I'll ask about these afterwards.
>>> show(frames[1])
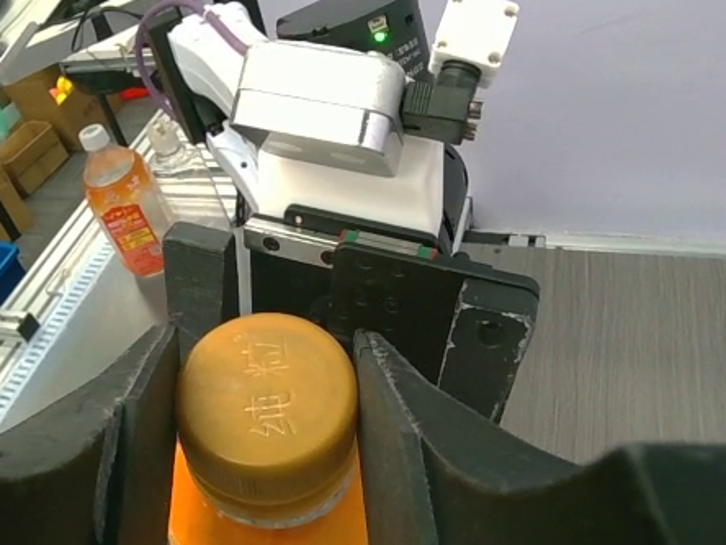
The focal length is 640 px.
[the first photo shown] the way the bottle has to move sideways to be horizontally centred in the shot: right.
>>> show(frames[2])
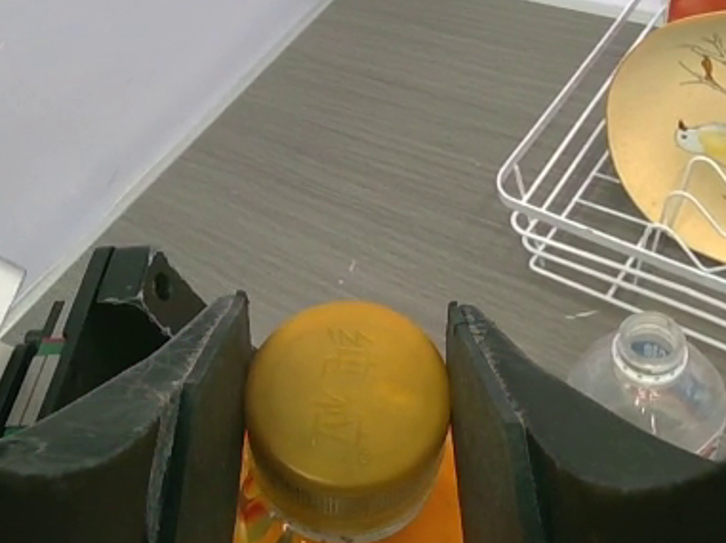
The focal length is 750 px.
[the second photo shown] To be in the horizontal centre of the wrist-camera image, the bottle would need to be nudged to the left.
